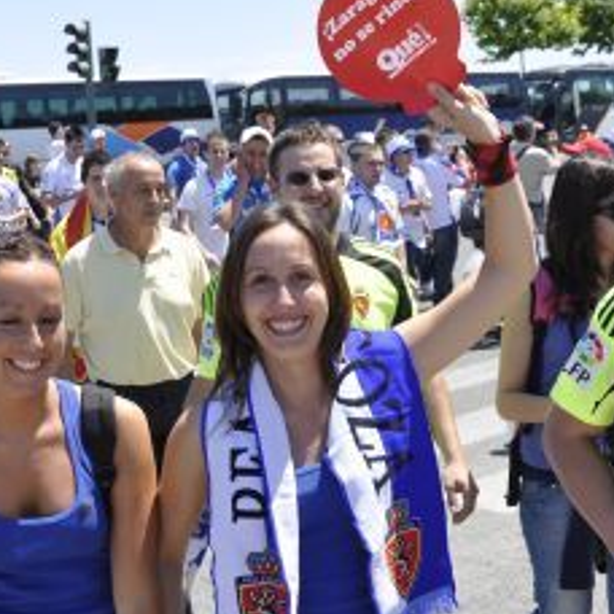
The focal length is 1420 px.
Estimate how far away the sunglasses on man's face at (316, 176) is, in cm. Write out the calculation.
Edge pixels: (284, 180), (342, 174)
Actual span ≈ 18.1 cm
Apparent span = √((342 - 284)² + (180 - 174)²) = 58 px
Depth = focal length × actual span / apparent span = 1420 × 18.1 / 58 = 443.1 cm
